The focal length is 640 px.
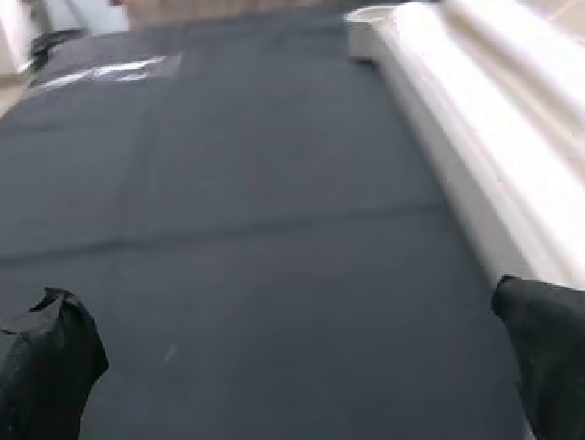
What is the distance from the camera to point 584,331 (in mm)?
82

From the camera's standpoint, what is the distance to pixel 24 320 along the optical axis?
3.30 inches

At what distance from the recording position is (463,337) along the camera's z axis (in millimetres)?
243

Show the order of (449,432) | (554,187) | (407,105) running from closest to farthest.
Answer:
(449,432) → (554,187) → (407,105)

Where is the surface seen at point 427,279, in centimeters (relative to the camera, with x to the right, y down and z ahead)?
(5.8, 2.6, 27.8)

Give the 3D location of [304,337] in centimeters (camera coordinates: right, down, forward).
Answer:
(0.5, 4.7, 25.1)

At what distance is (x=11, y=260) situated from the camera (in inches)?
12.91

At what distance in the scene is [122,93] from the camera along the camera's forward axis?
1.846 feet

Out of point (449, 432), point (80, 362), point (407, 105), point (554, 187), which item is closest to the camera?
point (80, 362)

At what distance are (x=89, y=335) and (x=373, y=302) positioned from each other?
0.181 meters

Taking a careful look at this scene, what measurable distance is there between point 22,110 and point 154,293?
0.337 m

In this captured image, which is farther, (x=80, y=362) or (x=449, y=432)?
(x=449, y=432)

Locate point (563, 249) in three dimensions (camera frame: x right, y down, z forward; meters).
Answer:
(0.101, 0.012, 0.244)

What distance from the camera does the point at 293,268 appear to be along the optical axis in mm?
294

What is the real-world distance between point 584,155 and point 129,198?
0.794 feet

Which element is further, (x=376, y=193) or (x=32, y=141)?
(x=32, y=141)

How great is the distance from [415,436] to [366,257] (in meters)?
0.107

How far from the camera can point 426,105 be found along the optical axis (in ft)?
1.287

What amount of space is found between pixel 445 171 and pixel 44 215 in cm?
22.8

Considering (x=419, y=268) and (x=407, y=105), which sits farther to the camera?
(x=407, y=105)

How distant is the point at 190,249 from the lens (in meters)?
0.319

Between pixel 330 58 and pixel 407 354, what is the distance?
1.301 feet

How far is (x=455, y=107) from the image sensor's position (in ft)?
1.201
